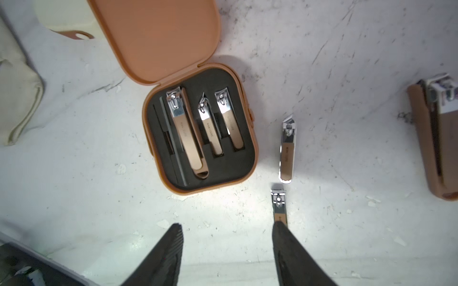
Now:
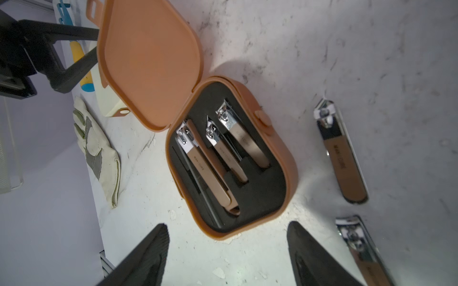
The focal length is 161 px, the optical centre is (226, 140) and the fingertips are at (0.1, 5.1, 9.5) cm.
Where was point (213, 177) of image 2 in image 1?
[193, 144]
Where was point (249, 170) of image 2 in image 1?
[227, 147]
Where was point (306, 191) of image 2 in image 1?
[258, 170]
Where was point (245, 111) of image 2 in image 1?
[242, 105]
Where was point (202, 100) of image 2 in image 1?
[203, 77]
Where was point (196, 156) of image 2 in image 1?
[183, 123]
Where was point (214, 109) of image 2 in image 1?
[213, 90]
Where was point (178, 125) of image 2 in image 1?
[168, 88]
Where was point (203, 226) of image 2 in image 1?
[167, 183]
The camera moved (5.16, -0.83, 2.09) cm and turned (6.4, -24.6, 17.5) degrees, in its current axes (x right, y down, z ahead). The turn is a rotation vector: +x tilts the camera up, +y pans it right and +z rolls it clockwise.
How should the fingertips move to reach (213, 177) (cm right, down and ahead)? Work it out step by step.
Match in image 1: (193, 144)
Lens distortion: small
With the camera's turn undone = (193, 144) rotated by (-6.4, 24.6, -17.5) degrees = (268, 161)
Parallax in x = 268 - 213 = 55 px
Pixels from centre = 268 - 226 = 42 px
Depth = (focal length * move right - pixels from centre * move ahead) / parallax = (161 * 5.16 - 42 * 2.09) / 55 = (830.76 - 87.78) / 55 = 742.98 / 55 = 13.5 cm
Right of the camera: about -1.0 cm
Down from the camera: about 2.9 cm
From the fingertips = (right, down, depth) - fingertips = (-1.0, 2.9, 13.5) - (0.1, 5.1, 9.5) = (-1.1, -2.2, 4.0) cm
Between the fingers? no
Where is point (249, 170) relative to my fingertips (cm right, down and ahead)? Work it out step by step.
Match in image 1: (227, 147)
Lens distortion: small
With the camera's turn undone = (227, 147) rotated by (-6.4, 24.6, -17.5) degrees = (306, 155)
Parallax in x = 306 - 249 = 57 px
Pixels from centre = 306 - 226 = 80 px
Depth = (focal length * move right - pixels from centre * move ahead) / parallax = (161 * 5.16 - 80 * 2.09) / 57 = (830.76 - 167.2) / 57 = 663.56 / 57 = 11.6 cm
Right of the camera = (x - centre x) * depth / focal length = (249 - 226) * 11.6 / 161 = 1.7 cm
Down from the camera = (y - centre y) * depth / focal length = (170 - 140) * 11.6 / 161 = 2.2 cm
From the fingertips = (right, down, depth) - fingertips = (1.7, 2.2, 11.6) - (0.1, 5.1, 9.5) = (1.6, -2.9, 2.1) cm
Between the fingers? no
